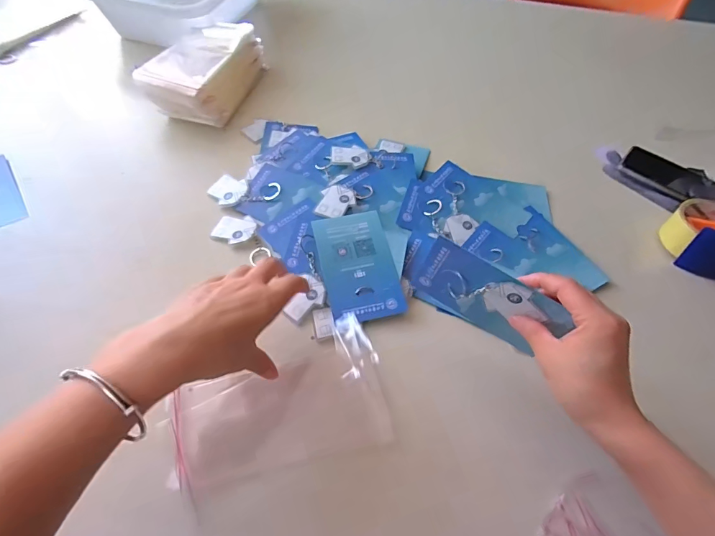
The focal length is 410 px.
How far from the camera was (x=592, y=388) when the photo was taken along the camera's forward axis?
0.29 metres

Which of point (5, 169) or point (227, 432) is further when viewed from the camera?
point (5, 169)

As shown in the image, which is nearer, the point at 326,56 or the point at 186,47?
the point at 186,47

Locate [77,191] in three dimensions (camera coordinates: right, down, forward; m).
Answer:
(-0.374, -0.102, 0.547)

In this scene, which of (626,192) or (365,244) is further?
(626,192)

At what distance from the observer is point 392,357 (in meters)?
0.42

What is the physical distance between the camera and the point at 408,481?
1.239 ft

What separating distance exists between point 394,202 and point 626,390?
0.32 m

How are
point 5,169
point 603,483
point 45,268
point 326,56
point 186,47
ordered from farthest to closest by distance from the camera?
point 326,56 → point 186,47 → point 5,169 → point 45,268 → point 603,483

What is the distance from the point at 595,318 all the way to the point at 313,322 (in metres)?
0.26

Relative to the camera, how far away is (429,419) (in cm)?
39.3

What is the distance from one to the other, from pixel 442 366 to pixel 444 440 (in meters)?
0.07

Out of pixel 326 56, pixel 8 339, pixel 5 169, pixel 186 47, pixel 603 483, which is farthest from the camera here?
pixel 326 56

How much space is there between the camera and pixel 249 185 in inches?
20.87

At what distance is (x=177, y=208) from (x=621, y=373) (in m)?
0.55

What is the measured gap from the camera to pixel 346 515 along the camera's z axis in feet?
1.19

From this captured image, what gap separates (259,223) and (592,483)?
0.43m

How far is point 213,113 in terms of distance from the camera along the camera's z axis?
0.61 metres

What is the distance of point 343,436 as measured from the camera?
39.2cm

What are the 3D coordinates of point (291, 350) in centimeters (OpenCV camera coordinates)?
(-6.7, 8.4, 41.6)

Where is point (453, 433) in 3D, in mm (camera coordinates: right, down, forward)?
(90, 155, 383)

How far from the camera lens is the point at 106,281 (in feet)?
1.65
